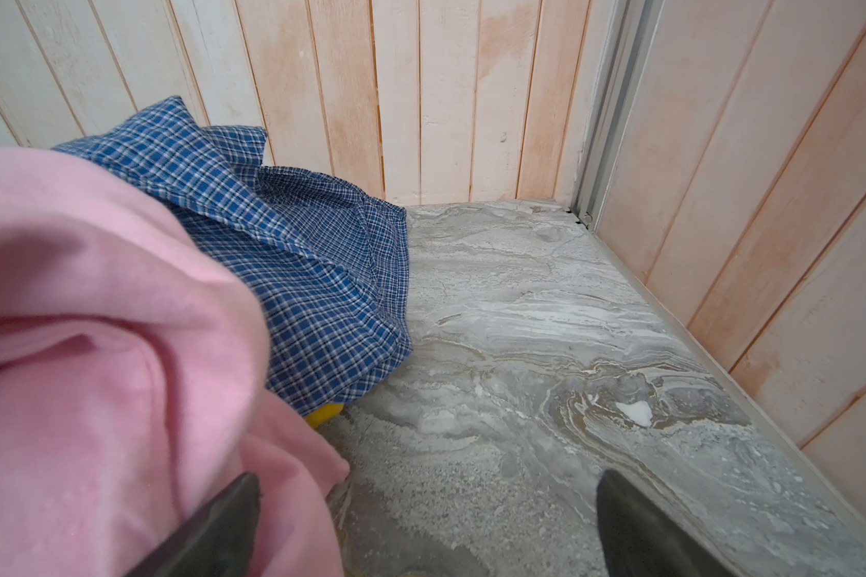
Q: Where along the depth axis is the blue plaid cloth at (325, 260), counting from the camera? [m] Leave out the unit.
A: 0.179
